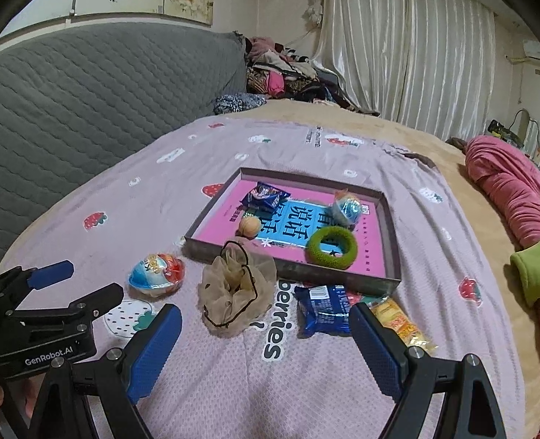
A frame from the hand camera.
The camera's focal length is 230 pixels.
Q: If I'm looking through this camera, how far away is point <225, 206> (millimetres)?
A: around 409 millimeters
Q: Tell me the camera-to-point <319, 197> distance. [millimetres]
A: around 441 millimeters
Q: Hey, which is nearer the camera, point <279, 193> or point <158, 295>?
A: point <158, 295>
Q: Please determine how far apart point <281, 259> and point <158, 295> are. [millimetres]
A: around 159 millimeters
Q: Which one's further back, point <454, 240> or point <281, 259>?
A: point <454, 240>
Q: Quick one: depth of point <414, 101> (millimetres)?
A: around 1927 millimeters
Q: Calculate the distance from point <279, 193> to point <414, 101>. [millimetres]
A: around 2584 millimeters
